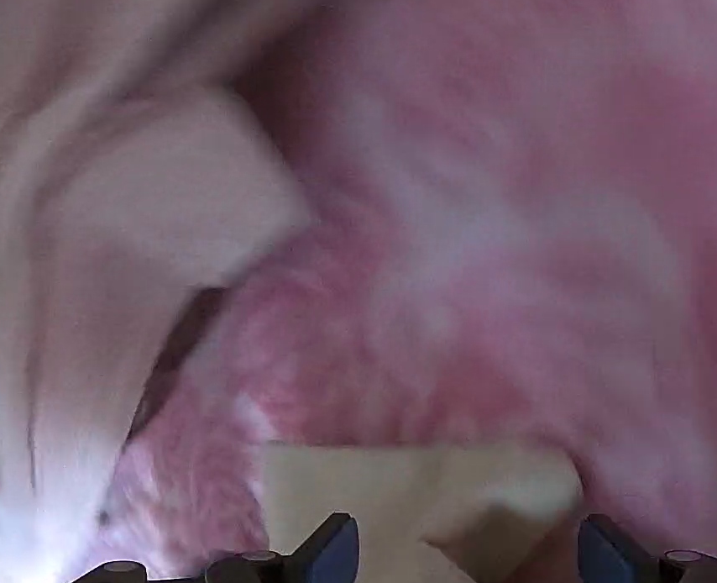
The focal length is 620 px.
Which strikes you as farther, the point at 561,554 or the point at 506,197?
the point at 506,197

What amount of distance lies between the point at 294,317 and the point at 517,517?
126 millimetres

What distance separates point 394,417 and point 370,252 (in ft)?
0.184

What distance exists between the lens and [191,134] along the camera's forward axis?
0.779ft

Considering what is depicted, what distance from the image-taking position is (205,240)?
0.248 m

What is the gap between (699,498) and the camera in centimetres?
11.9

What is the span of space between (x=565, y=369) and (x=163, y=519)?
288 mm

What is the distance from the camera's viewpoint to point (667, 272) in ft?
0.431

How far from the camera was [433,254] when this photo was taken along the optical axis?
19.0 cm

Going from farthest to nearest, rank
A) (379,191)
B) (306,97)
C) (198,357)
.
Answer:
(198,357), (306,97), (379,191)

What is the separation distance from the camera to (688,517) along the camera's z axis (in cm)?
12.1

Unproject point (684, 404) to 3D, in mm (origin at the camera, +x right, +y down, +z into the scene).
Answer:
(73, 24, 125)

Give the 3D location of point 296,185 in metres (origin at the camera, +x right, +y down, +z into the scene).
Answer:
(-0.025, -0.043, 0.250)

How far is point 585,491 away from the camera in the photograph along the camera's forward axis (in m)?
0.143

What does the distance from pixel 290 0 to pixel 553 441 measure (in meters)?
0.212

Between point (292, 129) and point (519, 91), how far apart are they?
0.115 metres

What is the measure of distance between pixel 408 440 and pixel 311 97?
0.470 ft

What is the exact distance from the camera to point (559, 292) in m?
0.154

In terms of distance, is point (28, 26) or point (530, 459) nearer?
point (530, 459)

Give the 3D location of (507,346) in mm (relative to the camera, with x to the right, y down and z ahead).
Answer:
(40, 15, 166)

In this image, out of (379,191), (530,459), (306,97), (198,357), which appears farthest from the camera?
(198,357)

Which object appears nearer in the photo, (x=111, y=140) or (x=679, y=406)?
(x=679, y=406)

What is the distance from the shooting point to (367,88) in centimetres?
22.2
